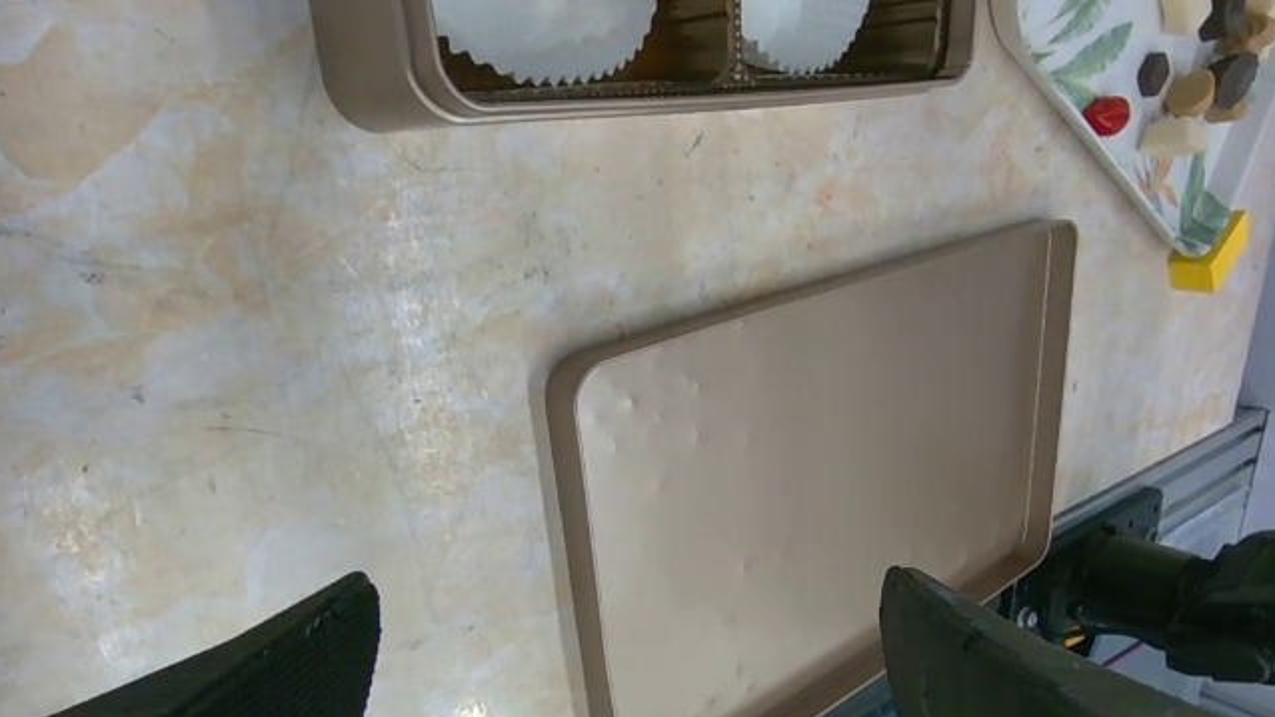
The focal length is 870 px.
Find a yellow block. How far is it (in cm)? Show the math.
Position in the image: (1200, 274)
Edges: (1174, 286), (1248, 236)
Apparent size = sqrt((1248 - 1174)^2 + (286 - 236)^2) = 89 px
Physical size: about 5.7 cm
Distance = focal length * physical size / apparent size = 870 * 5.7 / 89 = 55.7 cm
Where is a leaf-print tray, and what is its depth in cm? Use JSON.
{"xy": [1078, 40], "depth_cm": 41.6}
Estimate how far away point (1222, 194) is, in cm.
54.6
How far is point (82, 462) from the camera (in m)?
0.211
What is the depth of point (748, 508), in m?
0.365
